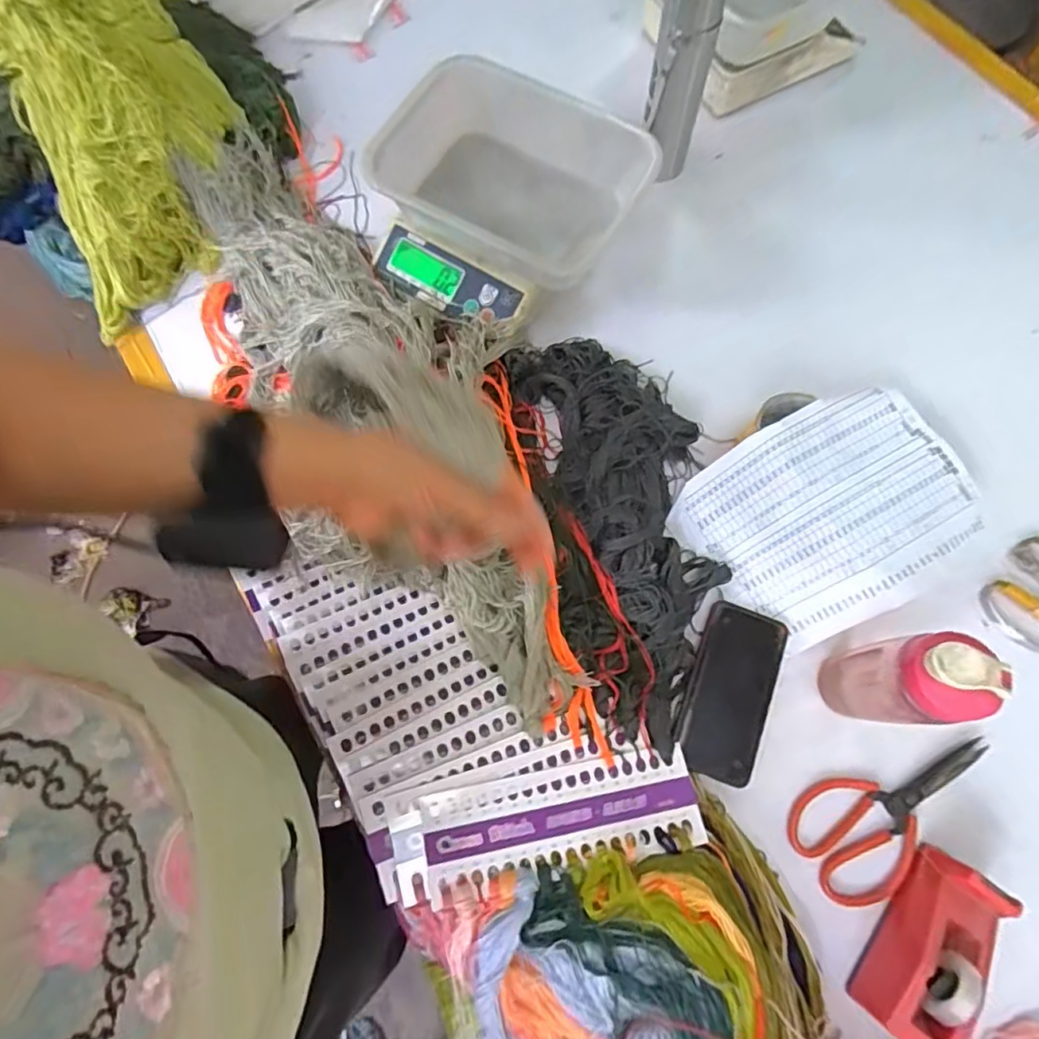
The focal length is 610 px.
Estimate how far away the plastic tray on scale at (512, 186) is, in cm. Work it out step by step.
Opposite edges: (400, 104), (616, 230)
True span across the view: about 27.9 cm
Apparent span = sqrt((616 - 400)^2 + (230 - 104)^2) = 250 px
Depth = focal length * true span / apparent span = 610 * 27.9 / 250 = 68.1 cm
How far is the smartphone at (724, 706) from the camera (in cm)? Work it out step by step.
Opposite edges: (750, 610), (706, 776)
True span across the view: about 17.0 cm
Apparent span = sqrt((750 - 706)^2 + (776 - 610)^2) = 172 px
Depth = focal length * true span / apparent span = 610 * 17.0 / 172 = 60.3 cm
